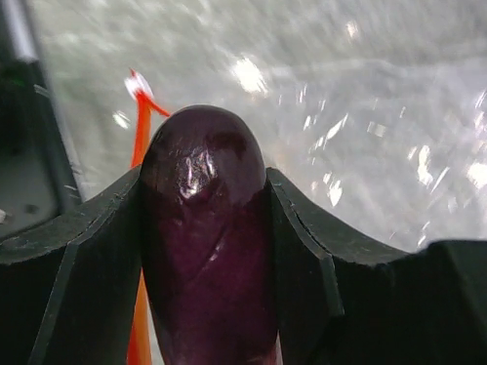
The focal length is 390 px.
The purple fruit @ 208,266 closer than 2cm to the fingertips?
no
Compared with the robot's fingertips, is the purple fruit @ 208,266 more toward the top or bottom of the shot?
bottom
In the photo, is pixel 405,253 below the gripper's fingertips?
yes
